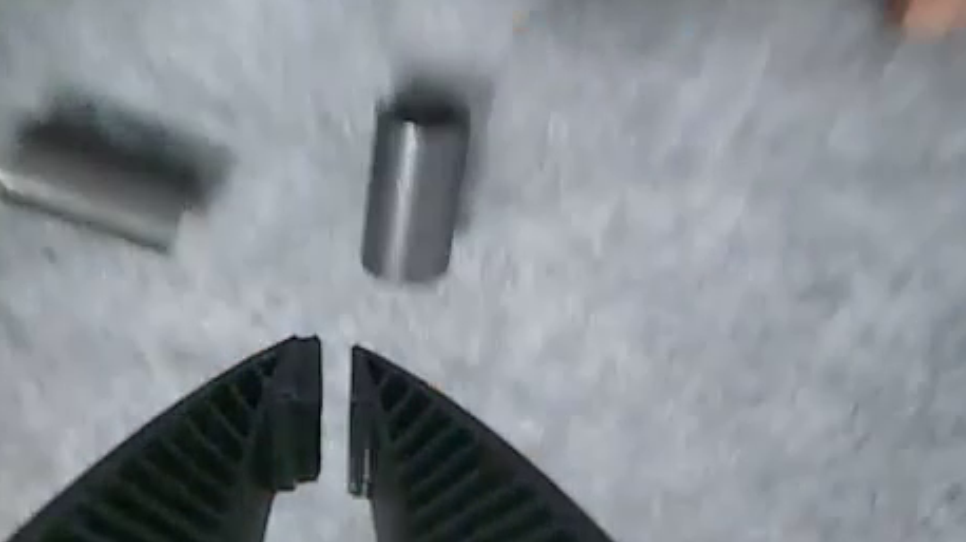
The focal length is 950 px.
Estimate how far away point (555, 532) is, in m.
0.10
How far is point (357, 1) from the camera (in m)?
0.17
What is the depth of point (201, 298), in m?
0.20
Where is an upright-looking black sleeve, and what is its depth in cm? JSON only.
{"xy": [416, 190], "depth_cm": 17.5}
